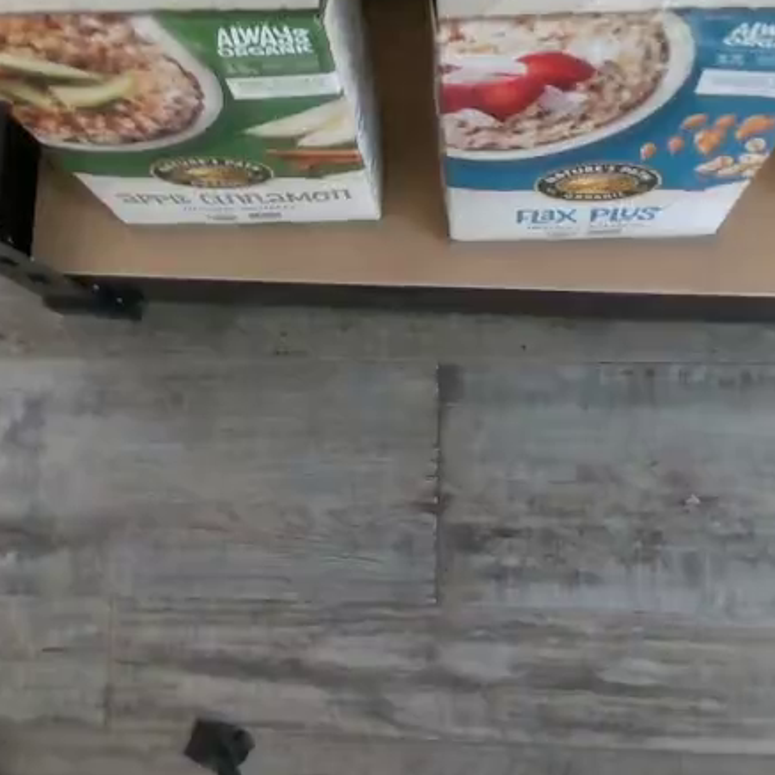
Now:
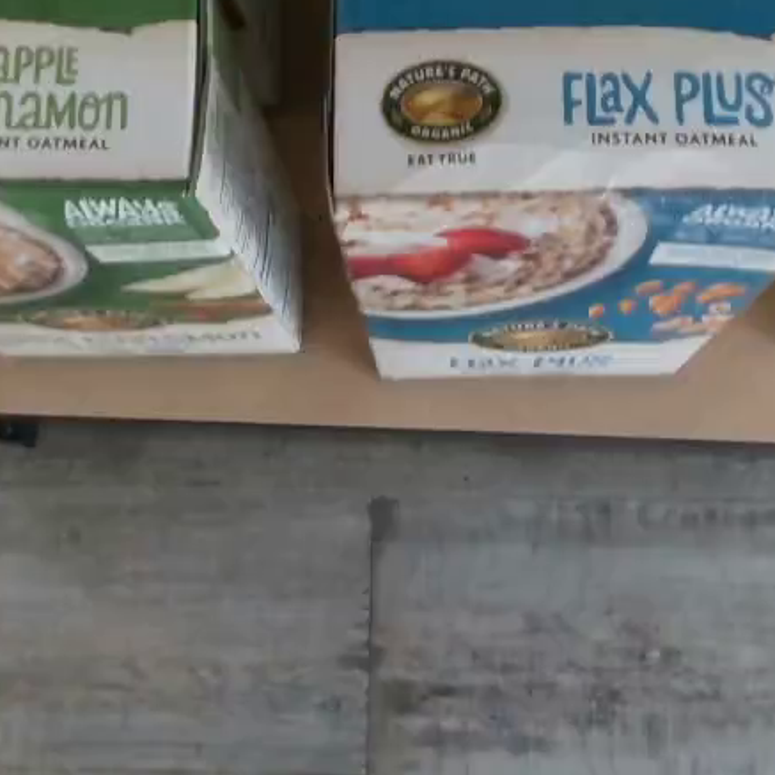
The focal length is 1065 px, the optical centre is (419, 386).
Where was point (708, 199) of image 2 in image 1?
[745, 17]
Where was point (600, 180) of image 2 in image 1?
[656, 1]
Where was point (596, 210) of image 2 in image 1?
[652, 33]
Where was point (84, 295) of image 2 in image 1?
[212, 140]
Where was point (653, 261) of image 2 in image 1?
[699, 91]
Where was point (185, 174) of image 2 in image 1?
[316, 4]
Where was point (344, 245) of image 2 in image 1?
[441, 71]
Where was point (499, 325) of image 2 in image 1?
[562, 169]
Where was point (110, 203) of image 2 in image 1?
[255, 30]
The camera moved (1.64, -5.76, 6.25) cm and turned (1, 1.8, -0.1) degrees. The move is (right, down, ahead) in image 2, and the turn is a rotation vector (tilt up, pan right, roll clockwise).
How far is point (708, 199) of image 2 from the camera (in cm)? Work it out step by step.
Match in image 1: (745, 17)
Lens distortion: small
With the camera's turn undone = (745, 17) rotated by (-1, -1.8, 0.1) degrees = (708, 41)
Parallax in y = 41 - 199 = -158 px
Pixels from centre = 41 - 386 = -345 px
Depth = (focal length * move down - pixels from centre * move ahead) / parallax = (1065 * (-5.76) - (-345) * 6.25) / (-158) = (-6134.4 - (-2156.25)) / (-158) = -3978.15 / (-158) = 25.2 cm
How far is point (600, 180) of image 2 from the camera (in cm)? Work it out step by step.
Match in image 1: (656, 1)
Lens distortion: small
With the camera's turn undone = (656, 1) rotated by (-1, -1.8, 0.1) degrees = (620, 25)
Parallax in y = 25 - 180 = -155 px
Pixels from centre = 25 - 386 = -361 px
Depth = (focal length * move down - pixels from centre * move ahead) / parallax = (1065 * (-5.76) - (-361) * 6.25) / (-155) = (-6134.4 - (-2256.25)) / (-155) = -3878.15 / (-155) = 25.0 cm
